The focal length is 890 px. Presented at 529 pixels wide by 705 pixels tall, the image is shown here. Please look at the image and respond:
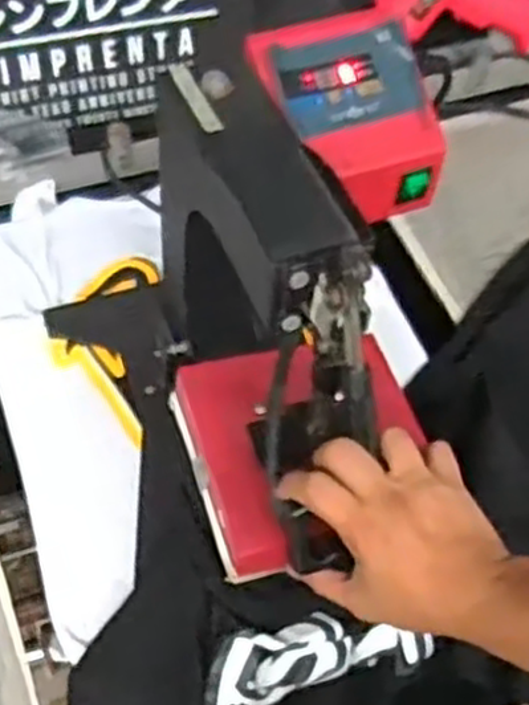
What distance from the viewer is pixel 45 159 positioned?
1039 mm

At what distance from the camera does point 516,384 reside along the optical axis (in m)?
0.866

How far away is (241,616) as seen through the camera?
653mm

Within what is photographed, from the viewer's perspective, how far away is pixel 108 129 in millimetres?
1045

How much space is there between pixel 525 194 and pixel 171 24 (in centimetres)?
44.6

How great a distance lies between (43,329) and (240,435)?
0.335m

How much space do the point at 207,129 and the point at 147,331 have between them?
291mm

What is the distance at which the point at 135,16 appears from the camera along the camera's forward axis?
3.366 ft

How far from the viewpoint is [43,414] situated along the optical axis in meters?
0.854

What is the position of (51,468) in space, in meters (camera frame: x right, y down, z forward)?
(-0.201, 0.110, 0.823)

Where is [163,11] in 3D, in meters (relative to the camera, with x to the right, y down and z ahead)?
(-0.113, -0.363, 1.031)

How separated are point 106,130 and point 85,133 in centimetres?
2.5

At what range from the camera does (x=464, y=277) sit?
99.9 centimetres

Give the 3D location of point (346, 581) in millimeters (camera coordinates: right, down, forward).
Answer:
(52, 147, 562)

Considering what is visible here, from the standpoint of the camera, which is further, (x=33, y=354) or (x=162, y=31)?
(x=162, y=31)

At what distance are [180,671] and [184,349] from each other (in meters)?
0.305

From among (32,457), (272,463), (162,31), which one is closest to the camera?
(272,463)

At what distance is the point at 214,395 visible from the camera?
0.666m

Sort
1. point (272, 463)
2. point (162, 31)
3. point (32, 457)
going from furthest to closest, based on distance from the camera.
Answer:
point (162, 31)
point (32, 457)
point (272, 463)

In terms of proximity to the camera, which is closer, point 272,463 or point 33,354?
point 272,463

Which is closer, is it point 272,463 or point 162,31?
point 272,463

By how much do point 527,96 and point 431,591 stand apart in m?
0.871

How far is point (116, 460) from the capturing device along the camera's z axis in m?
0.815
